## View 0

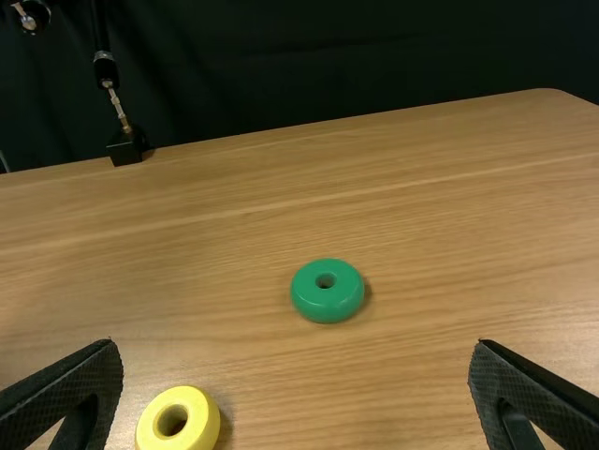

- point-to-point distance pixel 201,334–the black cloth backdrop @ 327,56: 53.8 cm
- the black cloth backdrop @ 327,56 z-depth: 63.8 cm
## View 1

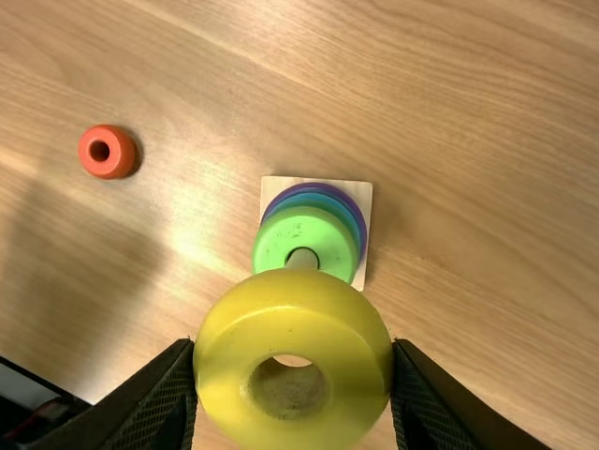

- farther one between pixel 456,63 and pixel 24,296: pixel 24,296
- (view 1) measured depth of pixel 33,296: 32.9 cm
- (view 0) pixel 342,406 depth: 22.5 cm
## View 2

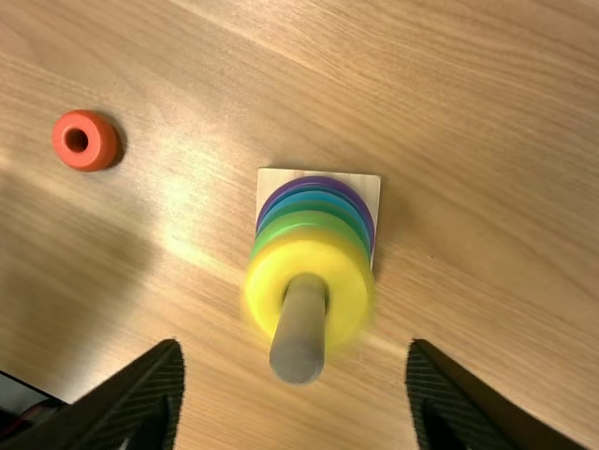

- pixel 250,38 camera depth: 25.0 cm
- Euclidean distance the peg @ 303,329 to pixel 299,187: 13.0 cm
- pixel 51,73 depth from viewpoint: 26.5 cm
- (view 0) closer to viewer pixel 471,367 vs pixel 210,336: pixel 471,367
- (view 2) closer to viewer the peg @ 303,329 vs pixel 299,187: the peg @ 303,329
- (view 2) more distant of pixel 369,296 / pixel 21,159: pixel 21,159
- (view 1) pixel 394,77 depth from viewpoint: 27.3 cm
